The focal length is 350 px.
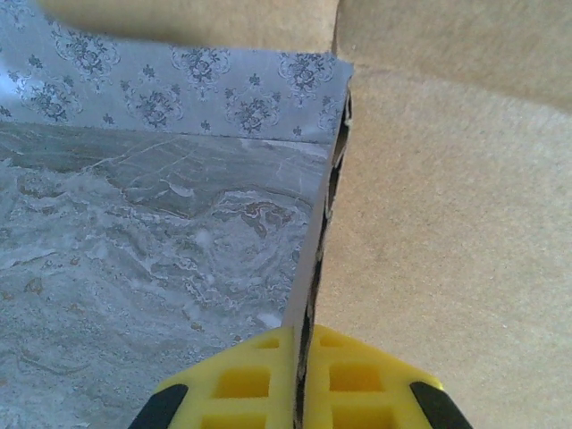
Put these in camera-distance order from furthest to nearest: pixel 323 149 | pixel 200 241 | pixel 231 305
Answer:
pixel 323 149 → pixel 200 241 → pixel 231 305

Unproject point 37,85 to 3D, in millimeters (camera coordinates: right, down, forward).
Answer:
(-282, -145, 387)

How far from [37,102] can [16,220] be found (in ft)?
0.526

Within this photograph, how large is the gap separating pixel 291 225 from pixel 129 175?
0.187 m

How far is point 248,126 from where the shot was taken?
44.4 centimetres

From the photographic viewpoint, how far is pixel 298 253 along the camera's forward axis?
0.339 meters

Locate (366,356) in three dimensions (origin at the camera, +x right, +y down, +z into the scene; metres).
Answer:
(0.016, 0.029, 0.072)

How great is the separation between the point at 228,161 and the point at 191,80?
9.8 centimetres

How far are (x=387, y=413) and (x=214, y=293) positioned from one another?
26.0cm

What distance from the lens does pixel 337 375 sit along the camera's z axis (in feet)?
0.230

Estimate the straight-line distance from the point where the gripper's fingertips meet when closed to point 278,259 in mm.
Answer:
240

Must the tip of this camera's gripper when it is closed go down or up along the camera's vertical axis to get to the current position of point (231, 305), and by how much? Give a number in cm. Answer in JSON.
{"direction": "down", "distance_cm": 4.1}

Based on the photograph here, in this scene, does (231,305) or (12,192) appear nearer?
(231,305)

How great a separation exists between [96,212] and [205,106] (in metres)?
0.173

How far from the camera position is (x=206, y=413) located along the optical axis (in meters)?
0.057

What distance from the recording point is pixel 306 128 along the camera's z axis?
17.76 inches

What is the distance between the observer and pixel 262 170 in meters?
0.416

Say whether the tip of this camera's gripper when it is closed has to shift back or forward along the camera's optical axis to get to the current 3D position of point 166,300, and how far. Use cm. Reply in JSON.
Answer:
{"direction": "forward", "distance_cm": 19.7}

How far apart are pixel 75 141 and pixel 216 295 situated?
269mm

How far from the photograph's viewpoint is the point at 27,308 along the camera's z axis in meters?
0.272

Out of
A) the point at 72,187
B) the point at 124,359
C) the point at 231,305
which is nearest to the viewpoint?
the point at 124,359

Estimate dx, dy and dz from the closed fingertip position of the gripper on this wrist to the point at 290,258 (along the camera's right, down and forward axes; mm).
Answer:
(-1, 7, 242)

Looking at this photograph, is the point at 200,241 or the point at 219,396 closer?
the point at 219,396

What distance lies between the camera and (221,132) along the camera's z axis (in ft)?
1.468

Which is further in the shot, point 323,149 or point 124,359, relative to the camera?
point 323,149

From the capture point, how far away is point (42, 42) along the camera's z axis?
0.355 meters

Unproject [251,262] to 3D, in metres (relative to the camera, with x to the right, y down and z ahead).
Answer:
(-0.036, 0.044, 0.327)
